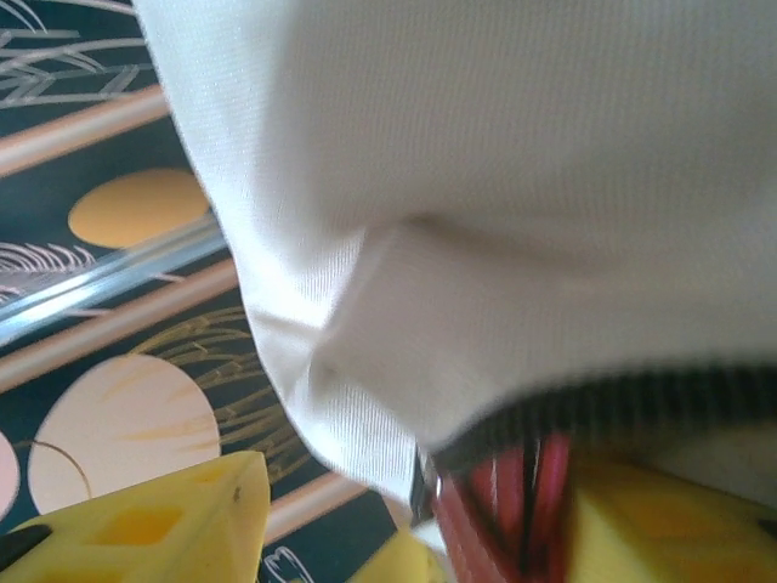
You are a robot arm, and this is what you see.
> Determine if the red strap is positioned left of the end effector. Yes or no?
No.
